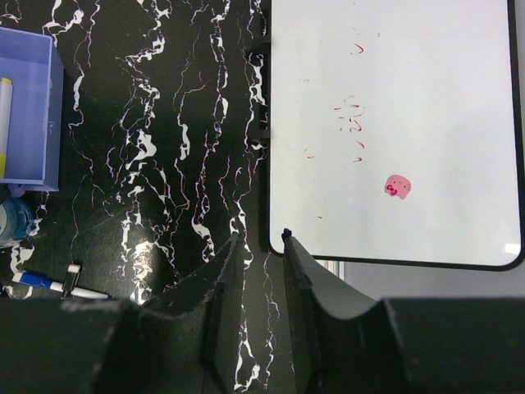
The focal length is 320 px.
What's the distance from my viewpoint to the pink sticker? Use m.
0.369 m
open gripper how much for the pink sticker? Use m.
0.027 m
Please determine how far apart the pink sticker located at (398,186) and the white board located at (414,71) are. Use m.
0.134 m
